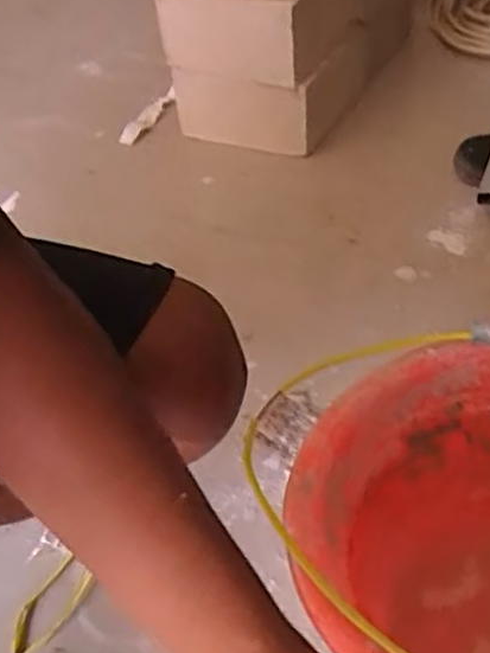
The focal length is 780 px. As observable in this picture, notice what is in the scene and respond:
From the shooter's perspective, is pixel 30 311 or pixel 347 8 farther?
pixel 347 8

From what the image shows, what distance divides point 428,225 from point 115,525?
0.732 m

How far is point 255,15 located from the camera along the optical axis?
1.020 metres

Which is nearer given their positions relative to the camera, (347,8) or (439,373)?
(439,373)

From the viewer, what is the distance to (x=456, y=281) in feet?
2.908

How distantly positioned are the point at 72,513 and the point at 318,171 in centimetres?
87.4

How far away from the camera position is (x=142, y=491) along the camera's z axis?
0.317 metres

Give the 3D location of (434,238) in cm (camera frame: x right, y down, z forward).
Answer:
(22.8, -10.4, 94.4)

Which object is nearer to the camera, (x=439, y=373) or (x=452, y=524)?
(x=439, y=373)

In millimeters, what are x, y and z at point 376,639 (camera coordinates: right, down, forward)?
(65, 154, 369)

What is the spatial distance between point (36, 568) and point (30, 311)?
0.385 meters

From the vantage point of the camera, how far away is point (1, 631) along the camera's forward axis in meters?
0.617

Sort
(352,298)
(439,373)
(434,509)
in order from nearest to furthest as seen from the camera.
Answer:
1. (439,373)
2. (434,509)
3. (352,298)

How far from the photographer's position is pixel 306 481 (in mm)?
448

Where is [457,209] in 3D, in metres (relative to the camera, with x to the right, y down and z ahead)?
(0.262, -0.143, 0.970)

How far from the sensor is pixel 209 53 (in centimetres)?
109.6

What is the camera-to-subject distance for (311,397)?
2.530 ft

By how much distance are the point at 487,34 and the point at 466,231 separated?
52.0cm

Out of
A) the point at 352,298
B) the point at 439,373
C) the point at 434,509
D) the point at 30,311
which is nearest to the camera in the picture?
the point at 30,311

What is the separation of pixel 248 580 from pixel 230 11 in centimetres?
88.6

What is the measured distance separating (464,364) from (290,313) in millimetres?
385

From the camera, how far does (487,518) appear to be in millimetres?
586

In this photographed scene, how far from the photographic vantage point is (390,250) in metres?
0.937
